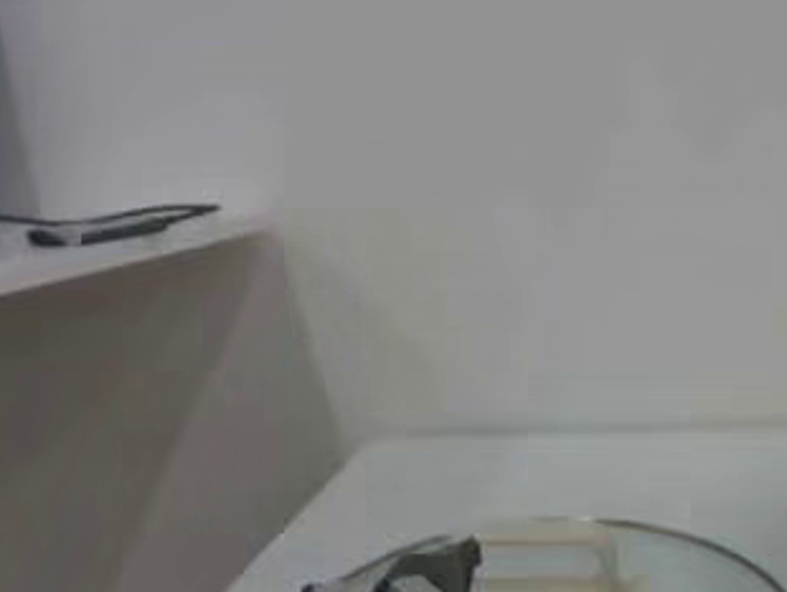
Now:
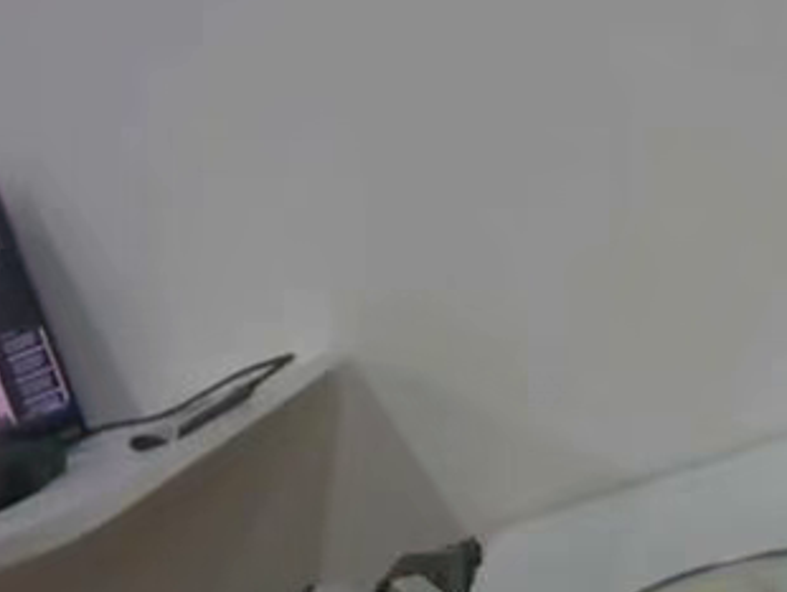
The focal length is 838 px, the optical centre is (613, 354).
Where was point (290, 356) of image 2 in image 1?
[213, 207]
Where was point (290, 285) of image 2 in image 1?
[235, 139]
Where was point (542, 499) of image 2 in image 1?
[421, 419]
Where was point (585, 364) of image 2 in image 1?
[500, 304]
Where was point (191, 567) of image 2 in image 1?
[49, 386]
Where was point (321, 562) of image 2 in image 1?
[184, 418]
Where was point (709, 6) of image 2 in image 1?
[718, 6]
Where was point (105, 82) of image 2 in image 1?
out of view
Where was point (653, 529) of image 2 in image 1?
[518, 474]
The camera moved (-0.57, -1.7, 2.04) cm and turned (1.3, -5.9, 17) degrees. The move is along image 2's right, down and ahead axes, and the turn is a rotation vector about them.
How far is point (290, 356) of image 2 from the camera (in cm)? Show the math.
Same point in image 1: (213, 207)
Lens distortion: small
Without the rotation = (213, 207) rotated by (-1.3, 5.9, -17) degrees = (293, 337)
Shift in y = 337 − 356 = -19 px
Pixels from centre = 337 − 354 = -17 px
Depth = (focal length × move down − pixels from centre × move ahead) ÷ shift = (838 × (-1.7) − (-17) × 2.04) ÷ (-19) = (-1424.6 − (-34.68)) ÷ (-19) = -1389.92 ÷ (-19) = 73.2 cm
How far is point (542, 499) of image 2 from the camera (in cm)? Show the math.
Same point in image 1: (421, 419)
Lens distortion: small
Without the rotation = (421, 419) rotated by (-1.3, 5.9, -17) degrees = (538, 477)
Shift in y = 477 − 499 = -22 px
Pixels from centre = 477 − 354 = 123 px
Depth = (focal length × move down − pixels from centre × move ahead) ÷ shift = (838 × (-1.7) − 123 × 2.04) ÷ (-22) = (-1424.6 − 250.92) ÷ (-22) = -1675.52 ÷ (-22) = 76.2 cm
